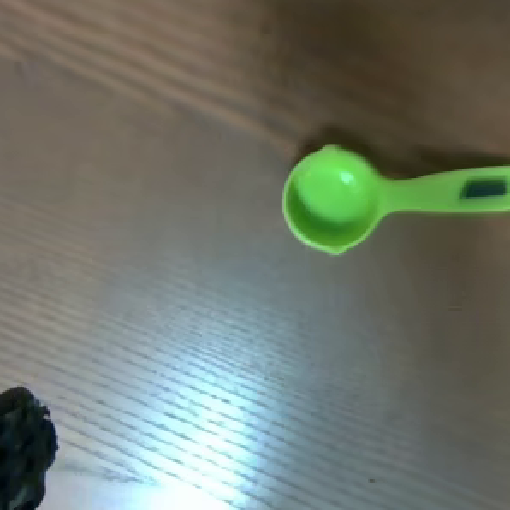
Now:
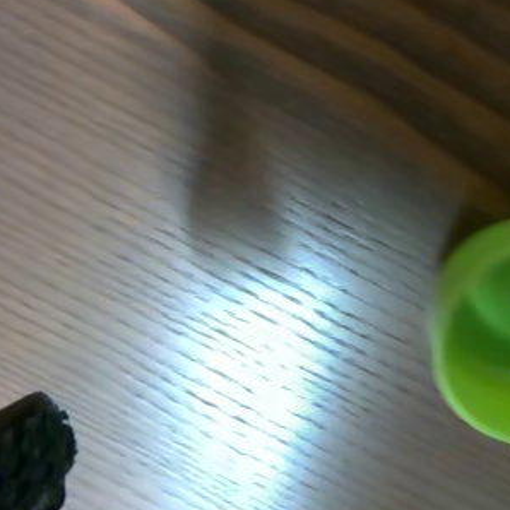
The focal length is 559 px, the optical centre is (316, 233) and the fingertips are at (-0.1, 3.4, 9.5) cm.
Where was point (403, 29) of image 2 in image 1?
[258, 89]
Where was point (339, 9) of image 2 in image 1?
[230, 83]
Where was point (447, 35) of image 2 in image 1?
[277, 89]
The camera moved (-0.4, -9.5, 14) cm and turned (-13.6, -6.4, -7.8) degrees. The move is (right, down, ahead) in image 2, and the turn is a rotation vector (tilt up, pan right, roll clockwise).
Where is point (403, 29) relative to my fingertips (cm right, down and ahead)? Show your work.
In image 1: (258, 89)
Lens distortion: small
Corrected for the turn = (258, 89) rotated by (13.6, 6.4, 7.8) degrees = (350, -67)
Shift in y = -67 - 29 = -96 px
Pixels from centre = -67 - 233 = -300 px
Depth = (focal length * move down - pixels from centre * move ahead) / shift = (559 * (-9.5) - (-300) * 14) / (-96) = (-5310.5 - (-4200)) / (-96) = -1110.5 / (-96) = 11.6 cm
Right of the camera = (x - centre x) * depth / focal length = (403 - 316) * 11.6 / 559 = 1.8 cm
Down from the camera = (y - centre y) * depth / focal length = (29 - 233) * 11.6 / 559 = -4.2 cm
From the fingertips = (right, down, depth) - fingertips = (1.8, -4.2, 11.6) - (-0.1, 3.4, 9.5) = (1.9, -7.6, 2.1) cm
Between the fingers? no
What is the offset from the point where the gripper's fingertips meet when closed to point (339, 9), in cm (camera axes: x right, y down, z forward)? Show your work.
In image 1: (230, 83)
Lens distortion: small
Corrected for the turn = (230, 83) rotated by (13.6, 6.4, 7.8) degrees = (320, -77)
Shift in y = -77 - 9 = -86 px
Pixels from centre = -77 - 233 = -310 px
Depth = (focal length * move down - pixels from centre * move ahead) / shift = (559 * (-9.5) - (-310) * 14) / (-86) = (-5310.5 - (-4340)) / (-86) = -970.5 / (-86) = 11.3 cm
Right of the camera = (x - centre x) * depth / focal length = (339 - 316) * 11.3 / 559 = 0.5 cm
Down from the camera = (y - centre y) * depth / focal length = (9 - 233) * 11.3 / 559 = -4.5 cm
From the fingertips = (right, down, depth) - fingertips = (0.5, -4.5, 11.3) - (-0.1, 3.4, 9.5) = (0.6, -7.9, 1.8) cm
Between the fingers? no
